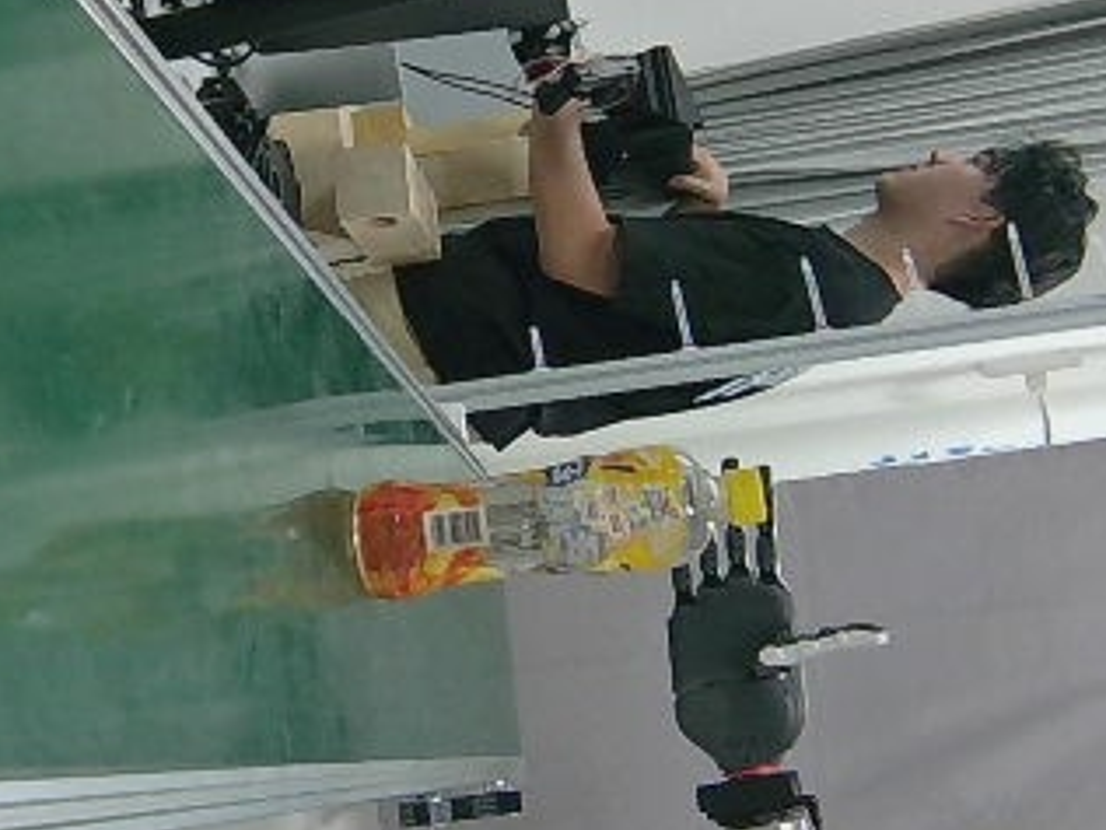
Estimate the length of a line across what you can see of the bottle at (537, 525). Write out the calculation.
Real size ≈ 6.1 cm
Edges: (531, 471), (542, 568)
Size in pixels = √((542 - 531)² + (568 - 471)²) = 98 px
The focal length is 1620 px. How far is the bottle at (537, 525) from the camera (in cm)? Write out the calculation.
Distance = focal length × real size / size in pixels = 1620 × 6.1 / 98 = 100.8 cm
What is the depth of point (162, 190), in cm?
59.9
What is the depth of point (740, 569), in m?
1.42
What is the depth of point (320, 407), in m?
0.84
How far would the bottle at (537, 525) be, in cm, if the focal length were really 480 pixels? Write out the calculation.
Distance = focal length × real size / size in pixels = 480 × 6.1 / 98 = 29.9 cm
